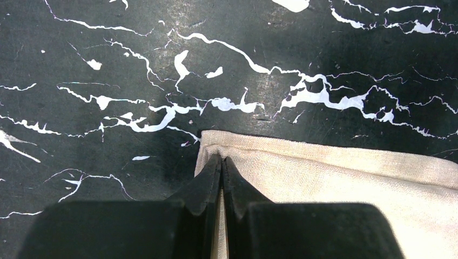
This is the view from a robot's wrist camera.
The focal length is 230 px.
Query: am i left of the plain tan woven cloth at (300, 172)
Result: Yes
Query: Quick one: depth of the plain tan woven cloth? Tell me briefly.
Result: About 0.162 m.
